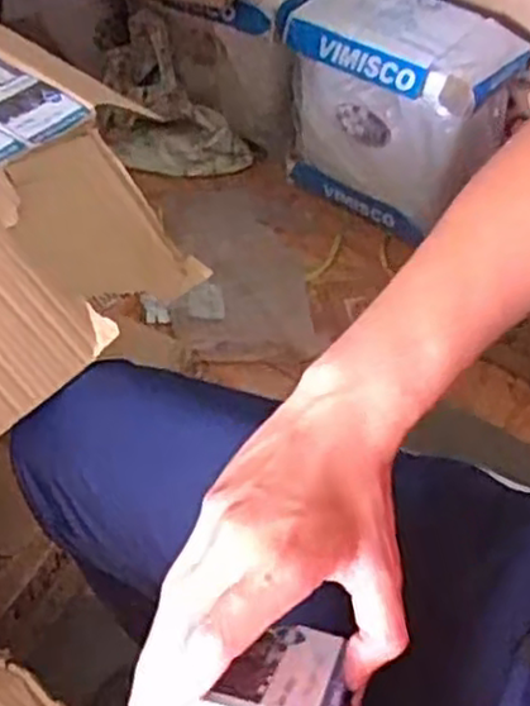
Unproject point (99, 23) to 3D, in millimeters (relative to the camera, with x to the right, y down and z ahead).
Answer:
(-354, -704, 1821)

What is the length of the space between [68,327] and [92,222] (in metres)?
0.12

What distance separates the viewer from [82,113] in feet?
2.62

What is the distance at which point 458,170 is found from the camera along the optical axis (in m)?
1.52

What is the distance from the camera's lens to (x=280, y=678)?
41.0cm

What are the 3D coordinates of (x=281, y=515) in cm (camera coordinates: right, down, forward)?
(0.7, 7.3, 39.6)

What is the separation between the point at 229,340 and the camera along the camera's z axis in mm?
1405

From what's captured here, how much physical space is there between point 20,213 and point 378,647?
17.58 inches

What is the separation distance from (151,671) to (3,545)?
58.6 cm

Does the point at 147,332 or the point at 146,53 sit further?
the point at 146,53

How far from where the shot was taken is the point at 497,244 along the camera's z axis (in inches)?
17.73

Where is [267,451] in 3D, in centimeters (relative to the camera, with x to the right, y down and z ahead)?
(0.1, 4.8, 42.7)

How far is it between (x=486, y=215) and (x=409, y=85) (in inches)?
40.86

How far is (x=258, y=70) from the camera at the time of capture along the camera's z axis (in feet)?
5.42

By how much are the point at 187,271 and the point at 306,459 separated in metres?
0.42

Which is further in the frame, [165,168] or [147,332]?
[165,168]

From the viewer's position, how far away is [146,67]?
172.9 cm

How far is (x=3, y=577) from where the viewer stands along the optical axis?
2.935ft

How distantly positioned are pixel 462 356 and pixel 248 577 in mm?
156

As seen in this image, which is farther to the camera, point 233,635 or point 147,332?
point 147,332

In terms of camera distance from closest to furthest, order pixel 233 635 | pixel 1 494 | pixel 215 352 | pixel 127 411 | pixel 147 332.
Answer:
pixel 233 635
pixel 127 411
pixel 1 494
pixel 147 332
pixel 215 352

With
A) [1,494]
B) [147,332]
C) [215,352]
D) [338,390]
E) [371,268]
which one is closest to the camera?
[338,390]

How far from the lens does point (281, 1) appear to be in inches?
62.05
